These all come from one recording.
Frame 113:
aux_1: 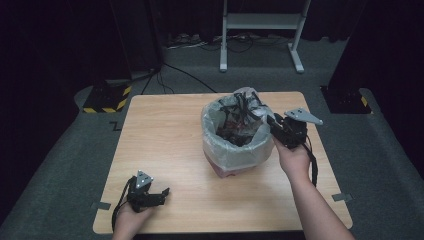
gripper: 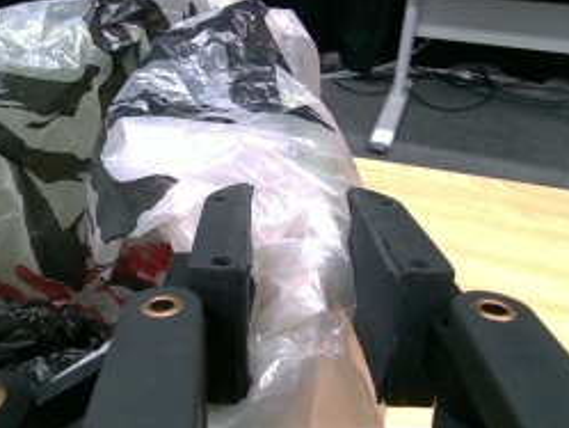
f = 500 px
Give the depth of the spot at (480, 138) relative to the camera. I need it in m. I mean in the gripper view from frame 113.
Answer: 1.64 metres
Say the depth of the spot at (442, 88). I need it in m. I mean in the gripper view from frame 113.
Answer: 1.89 metres
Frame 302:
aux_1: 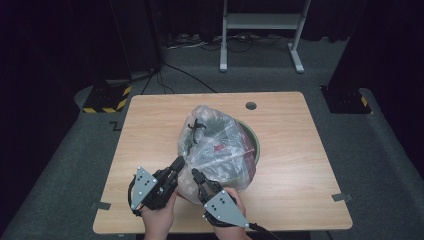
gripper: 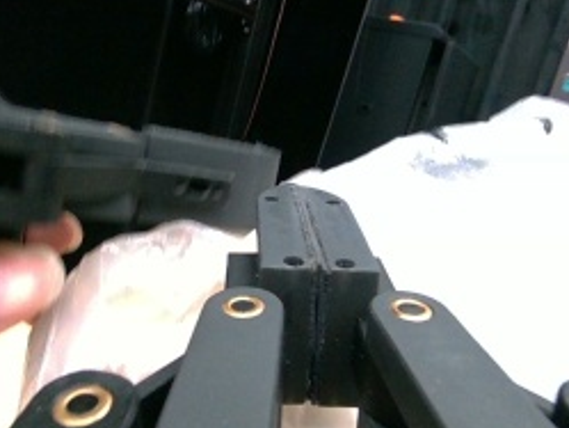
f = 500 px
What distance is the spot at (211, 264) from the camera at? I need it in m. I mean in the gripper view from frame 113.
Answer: 0.07 metres
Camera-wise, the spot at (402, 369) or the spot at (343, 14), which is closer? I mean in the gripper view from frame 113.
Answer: the spot at (402, 369)
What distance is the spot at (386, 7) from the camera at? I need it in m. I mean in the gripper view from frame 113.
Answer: 1.76 metres
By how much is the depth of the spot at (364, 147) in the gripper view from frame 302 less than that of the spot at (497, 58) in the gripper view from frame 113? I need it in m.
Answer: 0.31 metres
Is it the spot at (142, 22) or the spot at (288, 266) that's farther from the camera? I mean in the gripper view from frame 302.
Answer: the spot at (142, 22)
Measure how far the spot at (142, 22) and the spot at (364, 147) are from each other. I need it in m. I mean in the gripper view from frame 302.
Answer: 0.77 metres
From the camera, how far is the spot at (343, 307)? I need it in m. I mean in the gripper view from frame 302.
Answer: 0.10 metres
